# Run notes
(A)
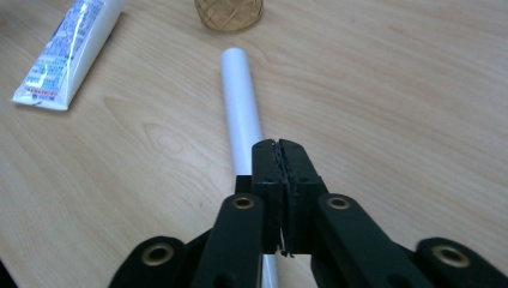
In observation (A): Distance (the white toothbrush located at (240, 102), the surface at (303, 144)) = 5.9 cm
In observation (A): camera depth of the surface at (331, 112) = 21.3 cm
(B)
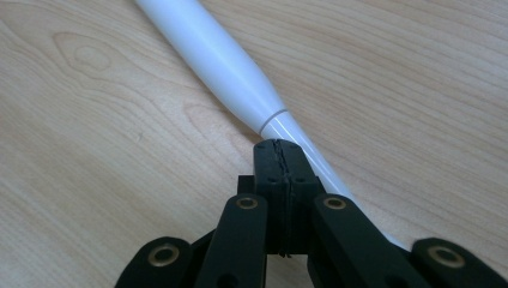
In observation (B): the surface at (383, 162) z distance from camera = 11.7 cm
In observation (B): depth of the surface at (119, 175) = 12.3 cm
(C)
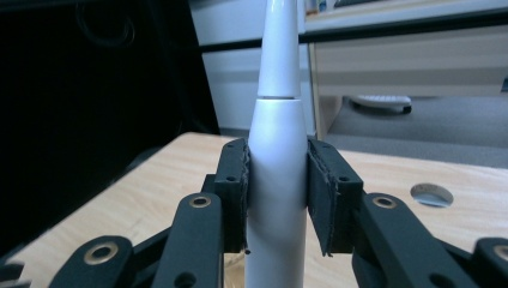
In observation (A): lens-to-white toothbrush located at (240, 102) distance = 20.2 cm
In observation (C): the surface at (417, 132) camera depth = 144.0 cm
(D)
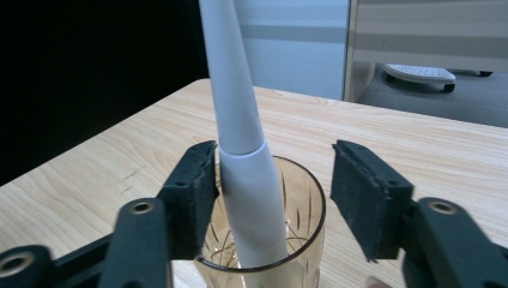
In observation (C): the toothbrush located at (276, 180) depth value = 9.4 cm
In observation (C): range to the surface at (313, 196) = 9.3 cm
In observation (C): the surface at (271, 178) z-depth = 9.5 cm
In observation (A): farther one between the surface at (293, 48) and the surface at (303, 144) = the surface at (293, 48)
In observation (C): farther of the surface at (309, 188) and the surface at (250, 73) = the surface at (250, 73)
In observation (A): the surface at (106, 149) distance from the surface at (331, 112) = 18.7 cm
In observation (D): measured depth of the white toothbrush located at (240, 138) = 8.7 cm
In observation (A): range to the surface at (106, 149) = 21.3 cm
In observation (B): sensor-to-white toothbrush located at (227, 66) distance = 11.9 cm
